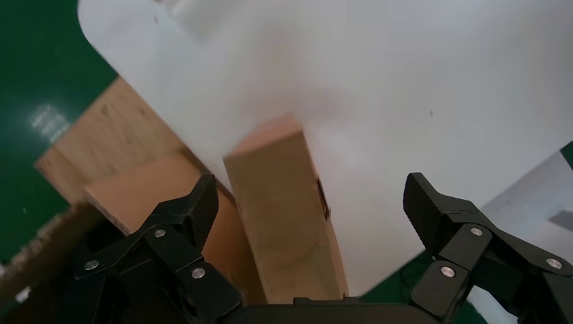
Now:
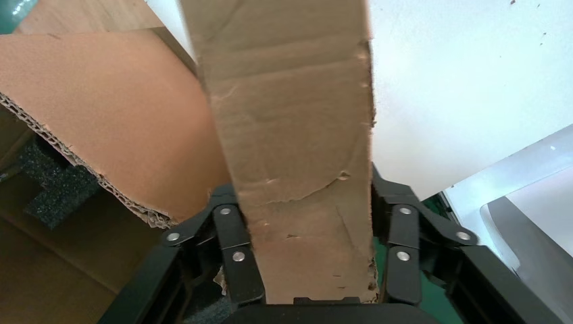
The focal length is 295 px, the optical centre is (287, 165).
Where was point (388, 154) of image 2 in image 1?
[366, 224]
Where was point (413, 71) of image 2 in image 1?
[373, 159]
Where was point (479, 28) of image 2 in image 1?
[413, 125]
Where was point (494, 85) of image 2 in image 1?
[436, 163]
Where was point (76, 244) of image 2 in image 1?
out of view
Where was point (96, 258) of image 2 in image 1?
out of view
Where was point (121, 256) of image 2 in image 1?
out of view
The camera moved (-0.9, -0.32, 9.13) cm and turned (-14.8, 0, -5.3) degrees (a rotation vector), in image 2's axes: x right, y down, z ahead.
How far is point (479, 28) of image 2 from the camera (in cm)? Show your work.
In image 1: (413, 125)
Lens distortion: small
Corrected for the turn = (413, 125) rotated by (14.8, 0, 5.3) degrees = (428, 56)
Disparity in x = 428 - 479 = -51 px
Pixels from centre = 428 - 287 = 141 px
Depth = (focal length * move right - pixels from centre * move ahead) / disparity = (295 * (-0.9) - 141 * 9.13) / (-51) = (-265.5 - 1287.33) / (-51) = -1552.83 / (-51) = 30.4 cm
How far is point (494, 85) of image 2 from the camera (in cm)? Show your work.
In image 1: (436, 163)
Lens distortion: small
Corrected for the turn = (436, 163) rotated by (14.8, 0, 5.3) degrees = (444, 100)
Disparity in x = 444 - 494 = -50 px
Pixels from centre = 444 - 287 = 157 px
Depth = (focal length * move right - pixels from centre * move ahead) / disparity = (295 * (-0.9) - 157 * 9.13) / (-50) = (-265.5 - 1433.41) / (-50) = -1698.91 / (-50) = 34.0 cm
